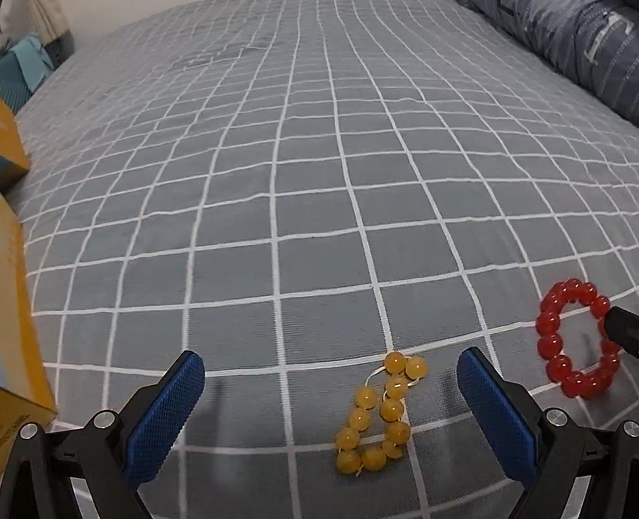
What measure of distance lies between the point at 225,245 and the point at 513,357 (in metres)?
0.17

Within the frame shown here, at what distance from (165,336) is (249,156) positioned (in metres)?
0.15

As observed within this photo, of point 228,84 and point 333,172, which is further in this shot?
point 228,84

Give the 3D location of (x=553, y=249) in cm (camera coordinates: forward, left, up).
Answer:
(16.5, -15.3, 0.8)

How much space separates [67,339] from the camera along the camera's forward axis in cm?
14.6

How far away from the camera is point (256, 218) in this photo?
18.8cm

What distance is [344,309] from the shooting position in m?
0.15

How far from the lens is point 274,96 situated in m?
0.31

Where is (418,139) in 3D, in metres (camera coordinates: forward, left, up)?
(0.236, -0.080, 0.098)

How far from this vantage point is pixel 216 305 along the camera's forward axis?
15.5 cm

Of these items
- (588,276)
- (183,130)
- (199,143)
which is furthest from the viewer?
(183,130)

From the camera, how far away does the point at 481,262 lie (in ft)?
0.53

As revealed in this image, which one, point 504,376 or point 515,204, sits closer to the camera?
point 504,376

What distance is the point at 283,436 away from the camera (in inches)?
4.54

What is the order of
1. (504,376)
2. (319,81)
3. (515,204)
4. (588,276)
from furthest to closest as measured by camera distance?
(319,81), (515,204), (588,276), (504,376)

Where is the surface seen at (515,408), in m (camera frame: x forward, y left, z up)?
(0.066, -0.053, -0.040)

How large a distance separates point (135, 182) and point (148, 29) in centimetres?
89.1

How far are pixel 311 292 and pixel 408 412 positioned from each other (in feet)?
0.24

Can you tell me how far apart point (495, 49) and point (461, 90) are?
0.37 m

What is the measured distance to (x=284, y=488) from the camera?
0.330 ft

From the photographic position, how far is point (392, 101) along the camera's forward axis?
0.29 metres

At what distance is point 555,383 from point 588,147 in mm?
292

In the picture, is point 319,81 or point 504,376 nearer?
point 504,376
